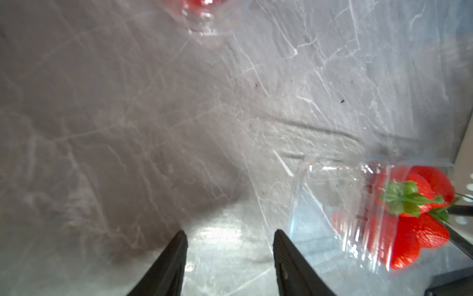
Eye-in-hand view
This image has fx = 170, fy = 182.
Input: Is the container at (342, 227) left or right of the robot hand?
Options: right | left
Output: right
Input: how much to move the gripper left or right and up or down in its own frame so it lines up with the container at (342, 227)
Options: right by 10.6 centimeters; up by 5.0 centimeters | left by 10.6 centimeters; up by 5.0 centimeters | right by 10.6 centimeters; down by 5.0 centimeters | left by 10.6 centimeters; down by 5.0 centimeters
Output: right by 10.6 centimeters; down by 5.0 centimeters
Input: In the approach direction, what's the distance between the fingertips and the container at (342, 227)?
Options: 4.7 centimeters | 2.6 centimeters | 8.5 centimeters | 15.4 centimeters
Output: 4.7 centimeters
